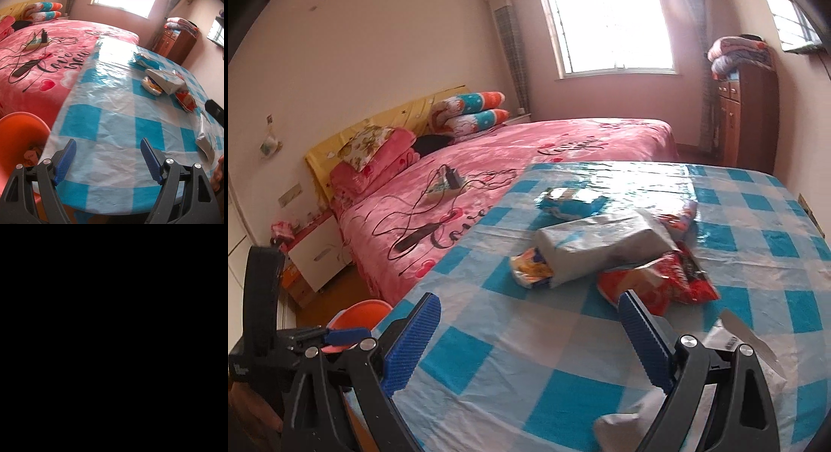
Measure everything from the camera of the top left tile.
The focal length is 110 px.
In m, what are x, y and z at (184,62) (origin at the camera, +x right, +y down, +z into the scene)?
(1.163, -0.775, 1.245)

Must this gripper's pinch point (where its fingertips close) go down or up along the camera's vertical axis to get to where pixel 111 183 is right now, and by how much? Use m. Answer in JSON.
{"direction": "down", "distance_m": 0.049}

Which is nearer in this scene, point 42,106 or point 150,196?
point 150,196

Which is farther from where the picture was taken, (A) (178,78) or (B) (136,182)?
(A) (178,78)

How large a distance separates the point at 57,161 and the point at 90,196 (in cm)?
6.1

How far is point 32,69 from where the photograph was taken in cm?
30.6

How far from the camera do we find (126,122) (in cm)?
16.3

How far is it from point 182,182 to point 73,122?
0.676ft

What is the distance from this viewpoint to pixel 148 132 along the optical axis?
0.16 meters

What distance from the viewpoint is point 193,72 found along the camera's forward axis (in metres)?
1.02

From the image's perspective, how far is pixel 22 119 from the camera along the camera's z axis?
18.9cm

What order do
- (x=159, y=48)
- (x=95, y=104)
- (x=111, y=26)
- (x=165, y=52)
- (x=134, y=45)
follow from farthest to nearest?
(x=159, y=48) → (x=165, y=52) → (x=111, y=26) → (x=134, y=45) → (x=95, y=104)

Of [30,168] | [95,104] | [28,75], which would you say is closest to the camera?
[30,168]

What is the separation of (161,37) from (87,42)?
2013 millimetres

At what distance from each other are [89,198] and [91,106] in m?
0.13

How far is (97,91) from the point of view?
18.4 cm

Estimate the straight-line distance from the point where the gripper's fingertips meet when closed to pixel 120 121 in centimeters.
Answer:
4.1

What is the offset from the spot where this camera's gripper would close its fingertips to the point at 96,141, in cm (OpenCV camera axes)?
(-1.5, 0.2, 0.1)

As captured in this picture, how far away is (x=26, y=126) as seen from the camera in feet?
0.68

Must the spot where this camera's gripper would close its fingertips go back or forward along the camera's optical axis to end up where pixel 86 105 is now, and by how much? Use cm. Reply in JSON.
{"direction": "forward", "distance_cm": 3.1}

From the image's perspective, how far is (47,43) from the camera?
17.77 inches

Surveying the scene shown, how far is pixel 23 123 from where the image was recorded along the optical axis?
0.651 feet

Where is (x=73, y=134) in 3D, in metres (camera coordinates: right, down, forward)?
(-0.050, 0.029, 0.130)

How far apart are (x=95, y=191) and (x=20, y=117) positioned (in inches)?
9.20

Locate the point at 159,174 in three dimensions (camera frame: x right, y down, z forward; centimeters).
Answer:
(3.6, 4.7, 6.4)

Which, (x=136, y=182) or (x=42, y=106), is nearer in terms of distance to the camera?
(x=136, y=182)

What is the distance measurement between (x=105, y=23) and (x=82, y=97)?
8.980 feet
